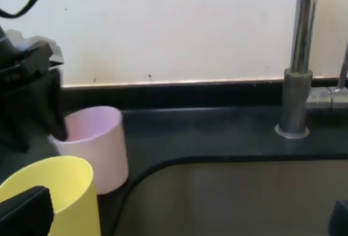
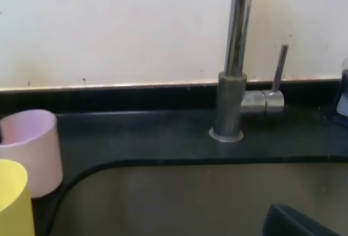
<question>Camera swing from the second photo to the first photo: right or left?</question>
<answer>Left</answer>
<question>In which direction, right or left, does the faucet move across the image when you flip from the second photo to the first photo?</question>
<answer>Right</answer>
